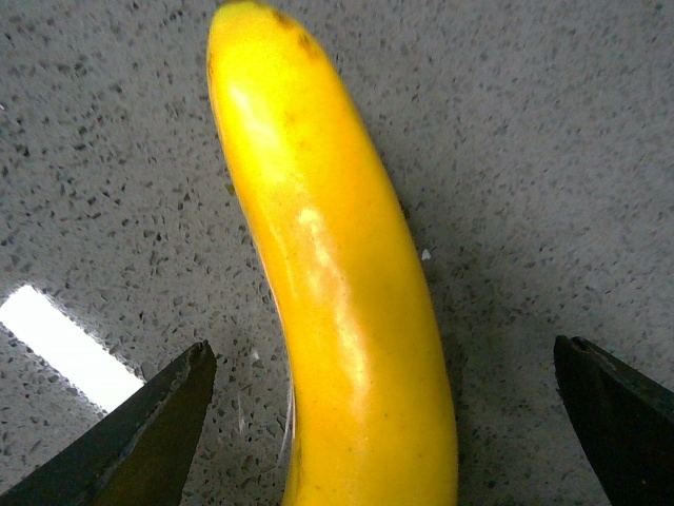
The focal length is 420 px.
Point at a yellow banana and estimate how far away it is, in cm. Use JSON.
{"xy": [375, 440], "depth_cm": 8.3}
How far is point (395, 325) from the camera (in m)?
0.088
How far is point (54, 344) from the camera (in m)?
0.112
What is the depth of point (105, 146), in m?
0.124
